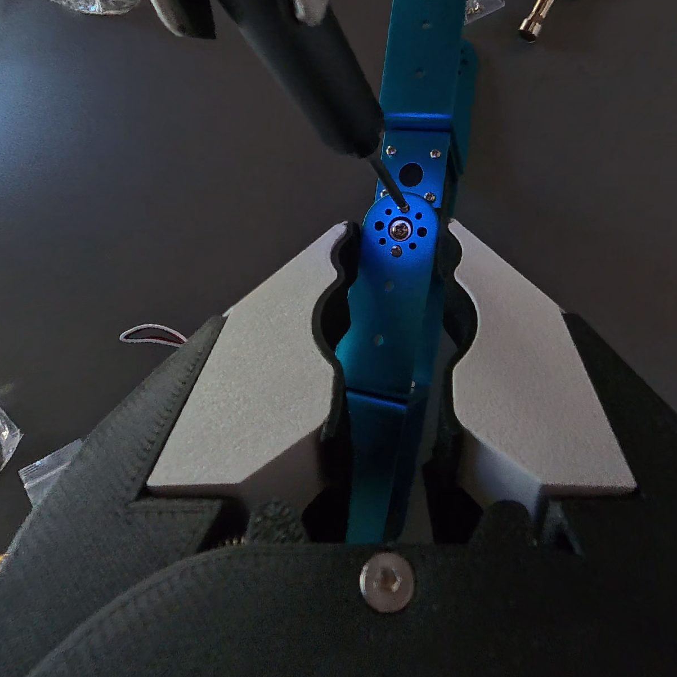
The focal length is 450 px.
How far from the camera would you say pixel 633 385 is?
74 millimetres

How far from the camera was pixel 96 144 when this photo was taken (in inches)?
9.99

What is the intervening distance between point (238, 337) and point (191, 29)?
0.180 ft

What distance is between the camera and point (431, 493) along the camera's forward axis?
0.723 feet

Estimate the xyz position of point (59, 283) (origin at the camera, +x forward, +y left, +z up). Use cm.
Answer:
(27.5, 15.1, 3.5)

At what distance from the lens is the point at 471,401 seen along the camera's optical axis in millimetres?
76

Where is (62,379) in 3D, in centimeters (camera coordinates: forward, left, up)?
(28.3, 14.9, -1.8)

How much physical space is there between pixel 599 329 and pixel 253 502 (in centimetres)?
16.9

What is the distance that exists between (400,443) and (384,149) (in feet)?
0.303

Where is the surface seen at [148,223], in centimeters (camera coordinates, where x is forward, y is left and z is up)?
(25.0, 9.8, 6.4)

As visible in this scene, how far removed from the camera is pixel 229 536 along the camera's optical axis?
0.071 meters

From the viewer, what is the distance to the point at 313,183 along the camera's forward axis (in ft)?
0.707

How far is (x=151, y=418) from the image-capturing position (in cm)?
8.1

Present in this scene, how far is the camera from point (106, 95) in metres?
0.247

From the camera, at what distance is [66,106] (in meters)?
0.257
